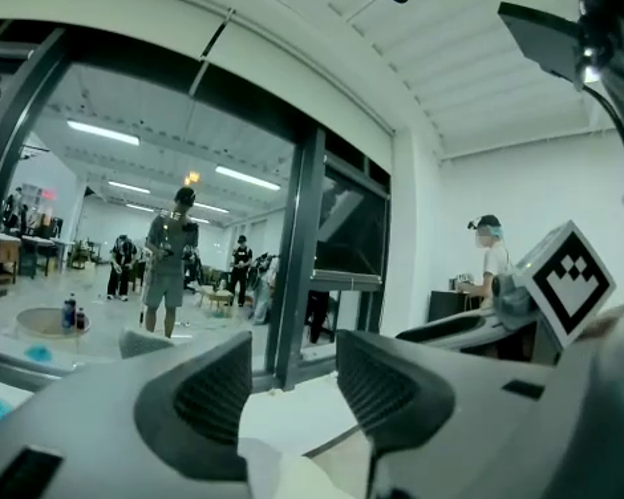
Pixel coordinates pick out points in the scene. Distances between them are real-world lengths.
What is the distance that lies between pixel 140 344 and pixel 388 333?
1885 millimetres

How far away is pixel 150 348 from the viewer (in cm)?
101.0

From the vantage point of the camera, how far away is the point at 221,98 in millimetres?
1011

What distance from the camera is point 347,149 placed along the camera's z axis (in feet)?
4.868

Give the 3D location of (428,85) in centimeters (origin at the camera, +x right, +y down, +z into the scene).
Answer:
(114.1, -151.6, 142.8)

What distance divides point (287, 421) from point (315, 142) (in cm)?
159.7

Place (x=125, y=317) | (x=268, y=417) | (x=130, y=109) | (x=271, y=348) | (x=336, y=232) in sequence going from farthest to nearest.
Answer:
1. (x=125, y=317)
2. (x=130, y=109)
3. (x=336, y=232)
4. (x=271, y=348)
5. (x=268, y=417)

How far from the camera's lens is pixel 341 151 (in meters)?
1.462

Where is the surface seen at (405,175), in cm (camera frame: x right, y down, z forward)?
(86.6, -66.1, 169.5)

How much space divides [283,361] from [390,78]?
232.5cm

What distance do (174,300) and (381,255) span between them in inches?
82.84

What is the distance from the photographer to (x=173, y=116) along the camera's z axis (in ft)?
6.594

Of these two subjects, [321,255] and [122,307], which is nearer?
[321,255]

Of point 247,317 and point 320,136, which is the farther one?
point 247,317

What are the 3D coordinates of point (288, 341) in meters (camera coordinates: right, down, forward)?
(-0.125, 0.528, 1.088)

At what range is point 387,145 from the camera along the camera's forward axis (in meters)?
1.743

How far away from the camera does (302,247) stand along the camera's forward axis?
114.2 centimetres

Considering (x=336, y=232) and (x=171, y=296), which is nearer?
(x=336, y=232)

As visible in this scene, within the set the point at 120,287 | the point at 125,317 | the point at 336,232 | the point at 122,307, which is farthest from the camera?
the point at 120,287

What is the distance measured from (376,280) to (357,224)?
1.669 feet

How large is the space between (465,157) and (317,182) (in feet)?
7.480

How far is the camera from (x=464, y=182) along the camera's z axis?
6.996 feet

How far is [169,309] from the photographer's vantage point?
180.1cm
